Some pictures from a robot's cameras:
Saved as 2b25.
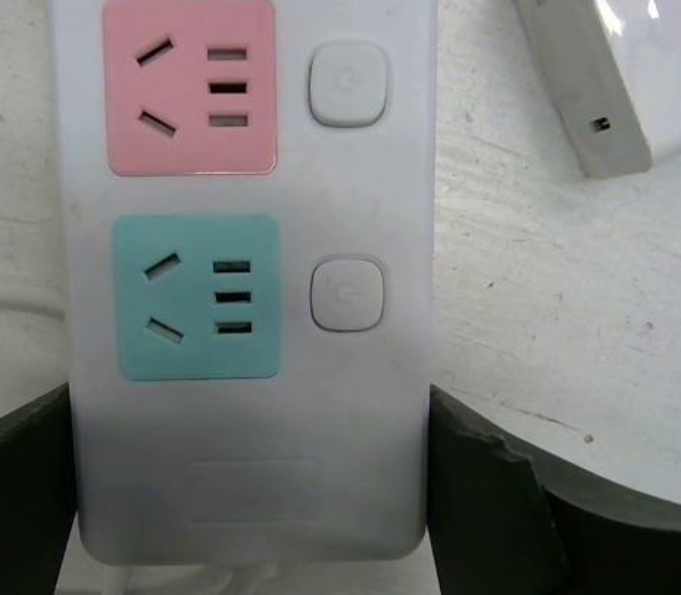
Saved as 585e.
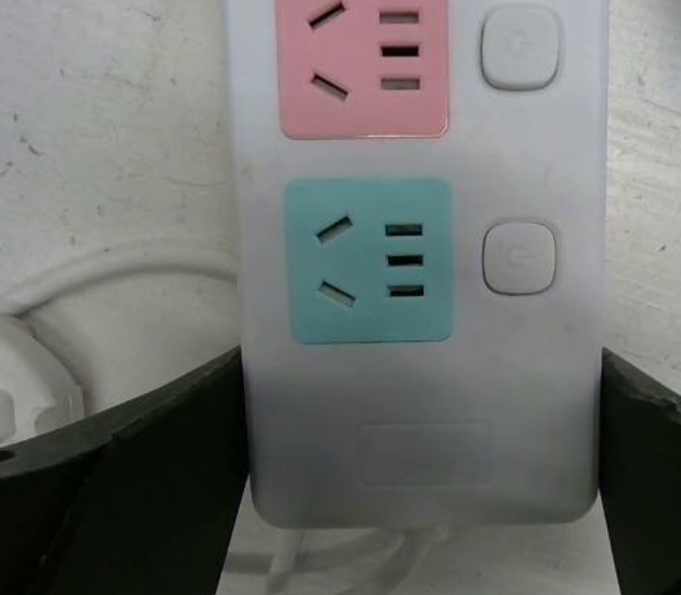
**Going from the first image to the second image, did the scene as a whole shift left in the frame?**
no

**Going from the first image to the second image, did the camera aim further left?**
yes

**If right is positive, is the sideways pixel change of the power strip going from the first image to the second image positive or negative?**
positive

